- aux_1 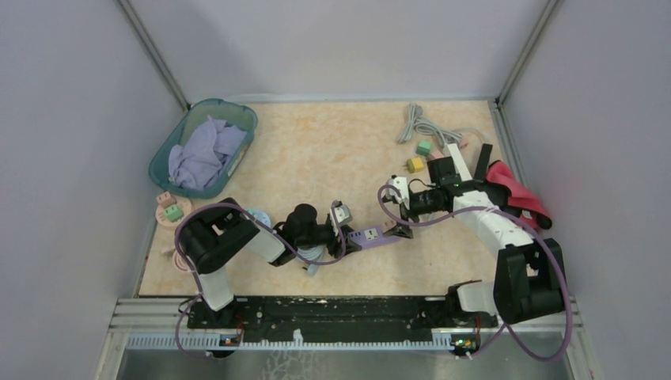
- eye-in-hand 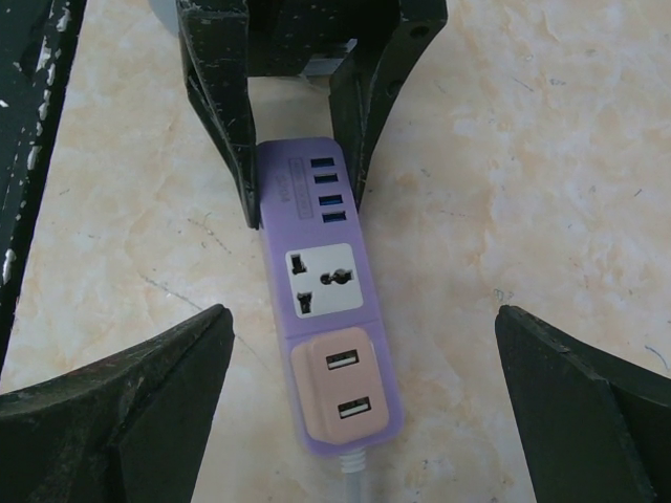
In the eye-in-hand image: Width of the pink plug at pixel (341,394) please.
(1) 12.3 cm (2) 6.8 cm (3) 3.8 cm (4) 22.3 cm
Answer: (3)
